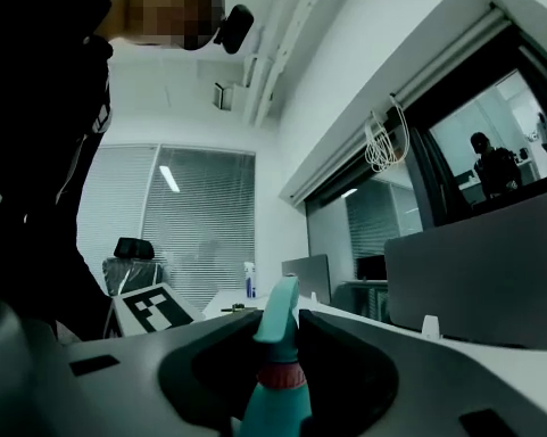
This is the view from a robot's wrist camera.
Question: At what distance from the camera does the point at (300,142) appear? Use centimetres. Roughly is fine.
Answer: 141

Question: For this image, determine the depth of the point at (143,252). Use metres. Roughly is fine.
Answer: 1.27

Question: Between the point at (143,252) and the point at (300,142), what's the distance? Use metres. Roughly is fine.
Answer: 1.64

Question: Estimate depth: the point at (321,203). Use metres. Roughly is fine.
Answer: 1.94

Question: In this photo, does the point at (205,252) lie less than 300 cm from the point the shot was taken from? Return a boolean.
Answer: True

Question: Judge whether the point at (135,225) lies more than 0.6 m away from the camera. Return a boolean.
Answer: True

